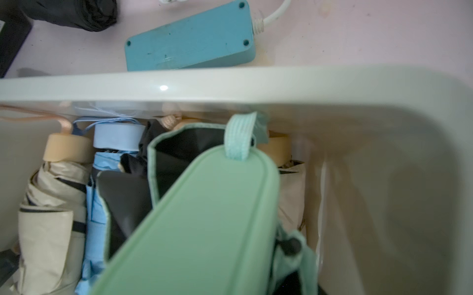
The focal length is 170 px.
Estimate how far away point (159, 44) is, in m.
0.195
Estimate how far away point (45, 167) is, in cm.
13.8
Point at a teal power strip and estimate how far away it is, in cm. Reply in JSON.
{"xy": [189, 37], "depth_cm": 18.5}
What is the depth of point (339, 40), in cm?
17.7
